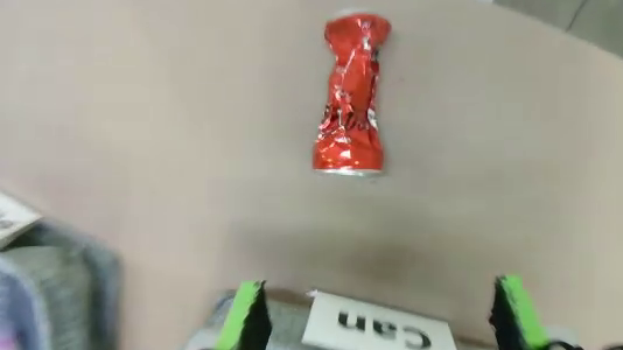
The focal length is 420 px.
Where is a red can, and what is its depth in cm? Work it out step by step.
Position in the image: (351, 93)
Endpoints: (347, 174), (355, 13)
Apparent size = √((355 - 347)² + (174 - 13)²) = 161 px
Physical size ≈ 11.5 cm
Distance from the camera = focal length × physical size / apparent size = 420 × 11.5 / 161 = 30.0 cm
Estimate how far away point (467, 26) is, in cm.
34.9
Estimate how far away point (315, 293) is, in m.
0.318
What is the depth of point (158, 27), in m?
0.329
